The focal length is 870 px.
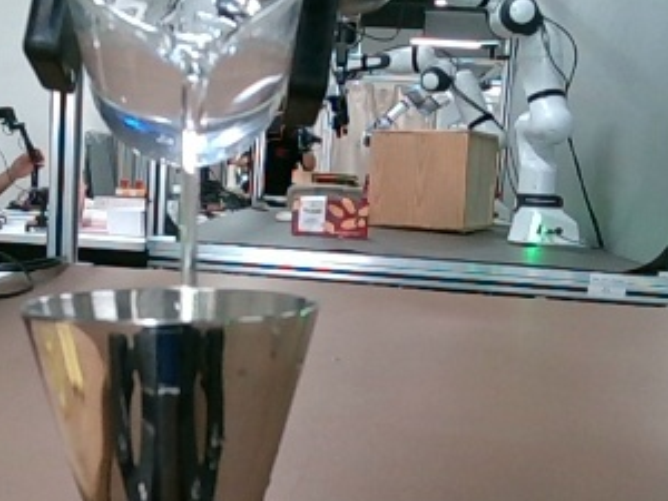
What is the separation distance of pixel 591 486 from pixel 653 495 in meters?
0.033

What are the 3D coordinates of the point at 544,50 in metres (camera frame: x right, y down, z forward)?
(0.597, -0.574, 2.614)

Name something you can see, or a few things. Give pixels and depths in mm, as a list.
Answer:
- jigger (168, 410): 110 mm

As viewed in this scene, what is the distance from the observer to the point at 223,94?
21.2cm

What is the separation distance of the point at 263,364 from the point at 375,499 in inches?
14.09

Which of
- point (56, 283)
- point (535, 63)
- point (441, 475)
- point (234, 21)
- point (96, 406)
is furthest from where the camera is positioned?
point (535, 63)

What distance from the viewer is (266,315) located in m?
0.116

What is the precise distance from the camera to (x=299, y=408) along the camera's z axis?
0.625 meters

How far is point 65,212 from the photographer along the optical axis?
1398mm

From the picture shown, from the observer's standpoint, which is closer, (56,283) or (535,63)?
(56,283)

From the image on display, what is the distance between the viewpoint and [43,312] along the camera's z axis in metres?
0.116

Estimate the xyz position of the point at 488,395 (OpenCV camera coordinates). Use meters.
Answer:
(0.124, 0.118, 0.713)

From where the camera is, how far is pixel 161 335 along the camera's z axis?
4.23 inches

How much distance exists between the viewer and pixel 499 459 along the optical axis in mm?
543

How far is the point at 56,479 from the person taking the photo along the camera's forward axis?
43.6 centimetres

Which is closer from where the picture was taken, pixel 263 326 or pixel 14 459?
pixel 263 326

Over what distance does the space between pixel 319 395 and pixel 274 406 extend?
21.88 inches

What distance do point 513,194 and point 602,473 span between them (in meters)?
2.371
